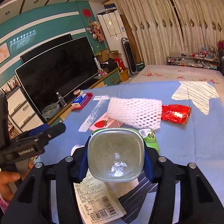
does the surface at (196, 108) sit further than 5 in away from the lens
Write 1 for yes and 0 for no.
1
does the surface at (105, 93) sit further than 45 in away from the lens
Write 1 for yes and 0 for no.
0
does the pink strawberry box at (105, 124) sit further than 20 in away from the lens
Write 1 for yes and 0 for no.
0
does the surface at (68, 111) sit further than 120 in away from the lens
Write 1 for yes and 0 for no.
0
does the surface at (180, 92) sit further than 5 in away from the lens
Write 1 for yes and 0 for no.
1
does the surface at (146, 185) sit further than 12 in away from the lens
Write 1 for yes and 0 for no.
0
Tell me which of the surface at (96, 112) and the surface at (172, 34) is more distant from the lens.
The surface at (172, 34).
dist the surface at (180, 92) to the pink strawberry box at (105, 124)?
11 in.
